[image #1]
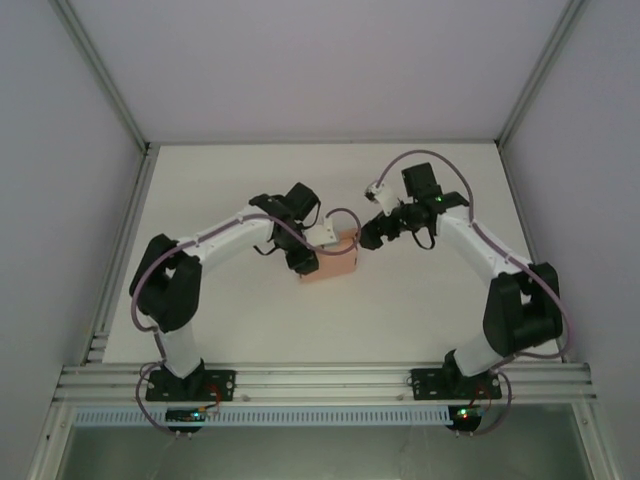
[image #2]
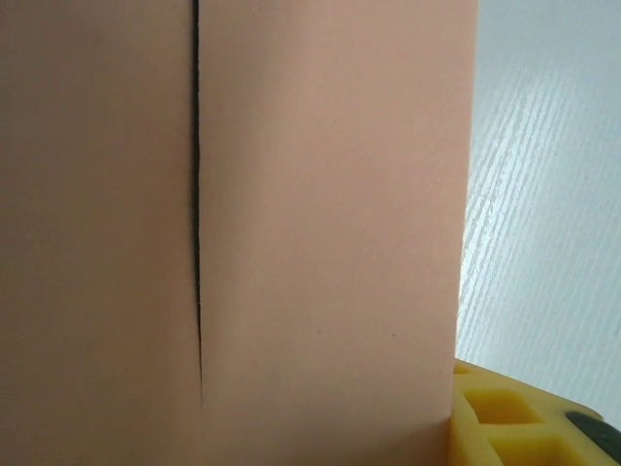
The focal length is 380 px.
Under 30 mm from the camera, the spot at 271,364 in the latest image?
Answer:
No
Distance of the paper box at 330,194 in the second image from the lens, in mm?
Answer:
The paper box at 330,194 in the second image sits about 58 mm away.
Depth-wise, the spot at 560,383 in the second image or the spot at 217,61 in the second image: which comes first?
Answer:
I'd say the spot at 217,61 in the second image.
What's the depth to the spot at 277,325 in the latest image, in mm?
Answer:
60 mm or so.
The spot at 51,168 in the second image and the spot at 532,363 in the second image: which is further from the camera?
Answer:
The spot at 532,363 in the second image is further.
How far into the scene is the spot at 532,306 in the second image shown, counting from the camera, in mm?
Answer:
It's about 169 mm away.
